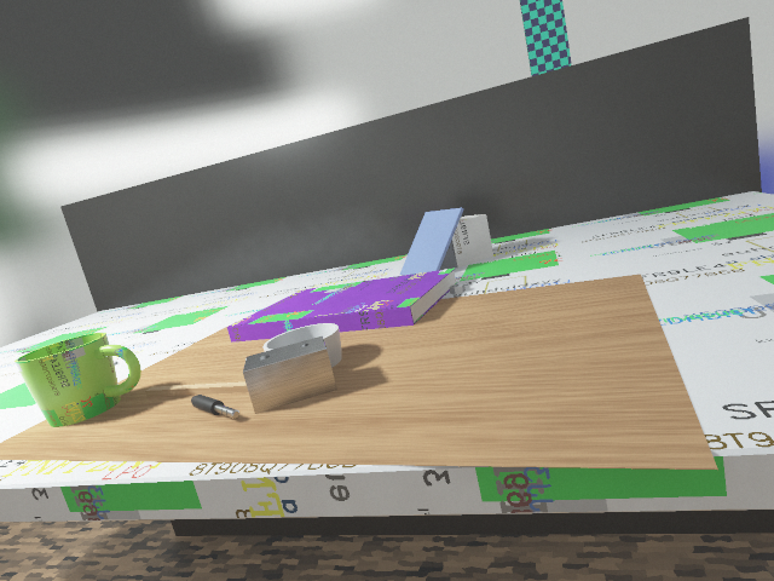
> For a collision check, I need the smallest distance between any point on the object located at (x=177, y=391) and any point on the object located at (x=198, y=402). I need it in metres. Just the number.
0.02
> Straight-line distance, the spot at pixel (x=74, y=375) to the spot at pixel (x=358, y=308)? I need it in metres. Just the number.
0.27
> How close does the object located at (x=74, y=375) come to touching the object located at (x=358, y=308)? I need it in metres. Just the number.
0.14
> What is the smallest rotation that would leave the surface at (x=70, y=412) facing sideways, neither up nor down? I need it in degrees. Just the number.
8
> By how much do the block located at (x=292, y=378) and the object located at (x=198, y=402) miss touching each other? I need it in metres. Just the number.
0.01
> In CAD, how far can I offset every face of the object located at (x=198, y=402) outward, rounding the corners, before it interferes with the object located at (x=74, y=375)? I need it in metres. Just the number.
0.07
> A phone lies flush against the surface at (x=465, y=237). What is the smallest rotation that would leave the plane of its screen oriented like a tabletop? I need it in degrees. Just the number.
90
